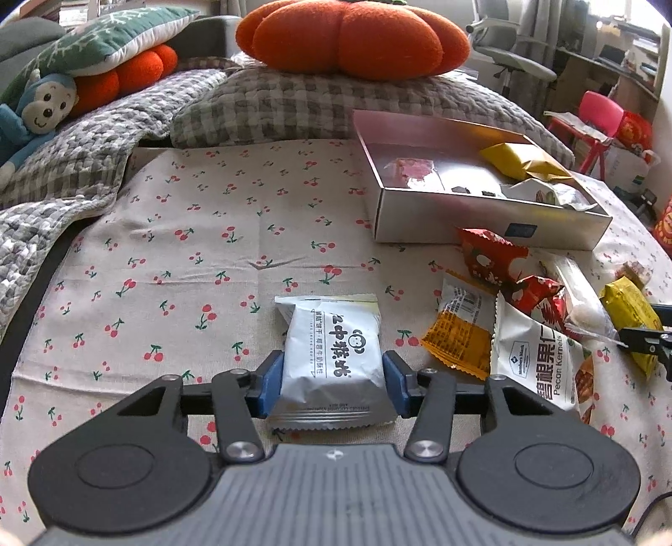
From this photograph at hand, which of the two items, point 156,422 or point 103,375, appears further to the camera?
point 103,375

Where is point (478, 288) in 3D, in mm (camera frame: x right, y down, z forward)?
(99, 2, 197)

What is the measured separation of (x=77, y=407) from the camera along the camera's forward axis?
0.426 feet

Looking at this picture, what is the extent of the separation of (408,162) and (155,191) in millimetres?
254

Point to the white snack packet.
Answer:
(332,357)

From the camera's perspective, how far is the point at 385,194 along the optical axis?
0.20 meters

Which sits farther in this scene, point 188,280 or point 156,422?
point 188,280

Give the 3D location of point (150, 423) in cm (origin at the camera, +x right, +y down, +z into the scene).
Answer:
(-4.5, 3.4, 6.2)

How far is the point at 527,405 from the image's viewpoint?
0.07 meters

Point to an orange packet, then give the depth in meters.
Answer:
(458, 332), 0.167 meters

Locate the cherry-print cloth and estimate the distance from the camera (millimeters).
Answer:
(168, 261), 216 millimeters

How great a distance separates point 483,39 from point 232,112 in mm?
1787

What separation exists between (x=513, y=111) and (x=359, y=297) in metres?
0.44

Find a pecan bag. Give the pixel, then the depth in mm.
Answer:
[542, 366], 134 mm

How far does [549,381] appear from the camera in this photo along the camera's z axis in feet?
0.42

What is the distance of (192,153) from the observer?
0.33m

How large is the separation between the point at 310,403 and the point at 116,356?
130 millimetres

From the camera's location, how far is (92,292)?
0.19 m

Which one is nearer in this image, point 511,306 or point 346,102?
point 511,306

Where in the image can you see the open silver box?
(483, 223)

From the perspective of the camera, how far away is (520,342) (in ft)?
0.47

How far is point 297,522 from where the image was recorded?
4.0cm
